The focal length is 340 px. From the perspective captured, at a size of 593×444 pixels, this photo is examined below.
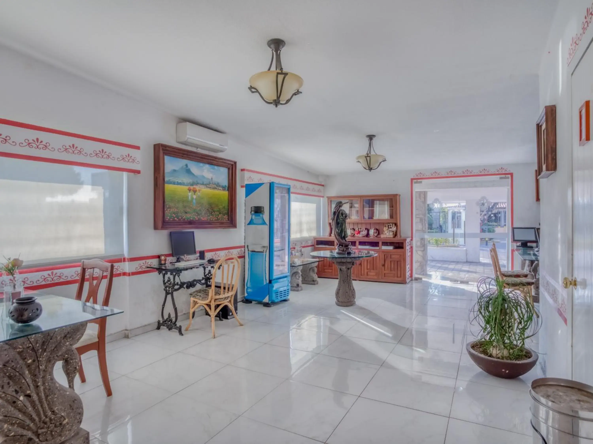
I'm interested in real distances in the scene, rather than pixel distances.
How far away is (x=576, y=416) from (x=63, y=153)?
13.7ft

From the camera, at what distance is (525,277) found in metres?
5.28

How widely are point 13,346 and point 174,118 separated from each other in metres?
3.46

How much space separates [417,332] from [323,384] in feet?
6.10

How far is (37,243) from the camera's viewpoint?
11.1ft

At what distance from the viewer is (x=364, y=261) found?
26.2 feet

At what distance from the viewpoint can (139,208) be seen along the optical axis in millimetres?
4172

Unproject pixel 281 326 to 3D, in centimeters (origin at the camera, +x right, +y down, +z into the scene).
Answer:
(-20, 137, 452)

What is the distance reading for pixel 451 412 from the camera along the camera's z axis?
2.46 meters

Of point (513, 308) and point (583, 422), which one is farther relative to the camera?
point (513, 308)

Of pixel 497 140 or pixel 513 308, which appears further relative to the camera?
pixel 497 140

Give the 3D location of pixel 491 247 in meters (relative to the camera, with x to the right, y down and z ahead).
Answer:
(2.90, 0.38, 5.11)

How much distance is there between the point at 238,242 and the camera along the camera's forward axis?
5824 mm

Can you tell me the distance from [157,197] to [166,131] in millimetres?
902

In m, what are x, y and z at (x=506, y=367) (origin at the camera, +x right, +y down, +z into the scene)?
(1.77, 1.23, 2.91)

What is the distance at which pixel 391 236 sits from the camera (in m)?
8.17

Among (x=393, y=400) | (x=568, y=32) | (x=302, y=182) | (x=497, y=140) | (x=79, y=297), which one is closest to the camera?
(x=568, y=32)

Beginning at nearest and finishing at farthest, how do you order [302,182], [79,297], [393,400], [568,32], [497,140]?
[568,32] → [393,400] → [79,297] → [497,140] → [302,182]

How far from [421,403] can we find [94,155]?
3.89 m

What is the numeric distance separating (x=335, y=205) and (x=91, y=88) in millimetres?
5582

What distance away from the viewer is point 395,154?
6.71 metres

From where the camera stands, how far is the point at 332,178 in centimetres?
918

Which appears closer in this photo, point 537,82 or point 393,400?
point 393,400
